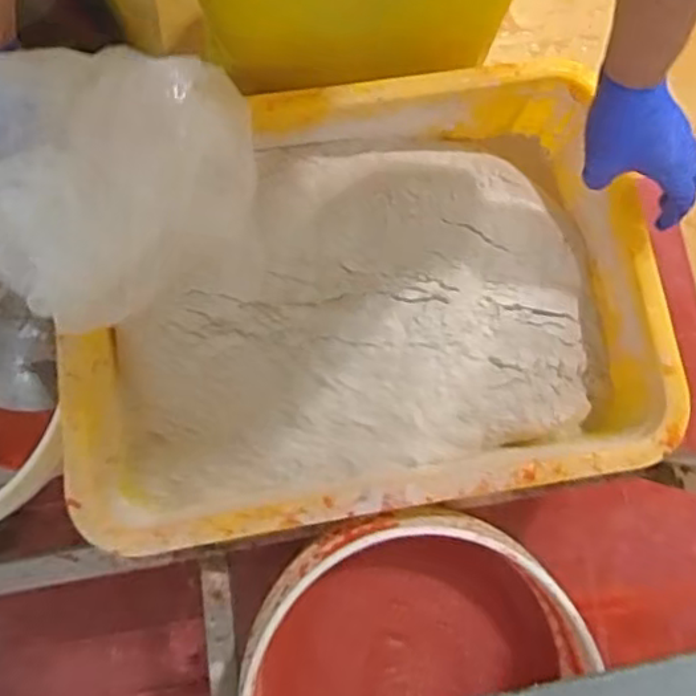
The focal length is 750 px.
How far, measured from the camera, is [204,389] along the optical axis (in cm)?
74.9

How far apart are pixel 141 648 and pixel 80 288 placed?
0.66 meters

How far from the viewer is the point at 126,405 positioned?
0.74 metres

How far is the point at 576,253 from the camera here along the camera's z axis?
29.76 inches

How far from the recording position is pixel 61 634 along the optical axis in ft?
3.37

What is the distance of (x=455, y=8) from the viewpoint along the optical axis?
0.62 m

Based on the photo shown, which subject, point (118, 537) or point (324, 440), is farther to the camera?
point (324, 440)

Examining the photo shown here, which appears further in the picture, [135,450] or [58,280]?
[135,450]

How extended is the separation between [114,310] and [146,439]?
0.816 feet

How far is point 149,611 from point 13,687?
0.581 ft

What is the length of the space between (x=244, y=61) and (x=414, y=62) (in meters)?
0.15

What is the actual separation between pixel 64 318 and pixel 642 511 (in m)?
0.86

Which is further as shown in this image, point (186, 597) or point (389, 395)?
point (186, 597)

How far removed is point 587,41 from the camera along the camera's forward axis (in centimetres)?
130.7

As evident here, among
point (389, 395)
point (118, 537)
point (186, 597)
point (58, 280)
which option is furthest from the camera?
point (186, 597)

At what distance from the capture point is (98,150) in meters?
0.49

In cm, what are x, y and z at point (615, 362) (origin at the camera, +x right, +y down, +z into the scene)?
(26.2, 0.8, 74.5)

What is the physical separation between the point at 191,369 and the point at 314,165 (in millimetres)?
231

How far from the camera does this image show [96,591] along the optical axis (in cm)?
103.2

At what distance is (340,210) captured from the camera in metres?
0.73

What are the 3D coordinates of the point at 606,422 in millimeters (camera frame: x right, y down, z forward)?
(253, 65, 755)

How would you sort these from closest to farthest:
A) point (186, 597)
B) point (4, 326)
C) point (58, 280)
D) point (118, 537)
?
point (58, 280), point (118, 537), point (4, 326), point (186, 597)

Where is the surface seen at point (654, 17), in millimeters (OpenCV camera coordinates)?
(205, -221, 467)
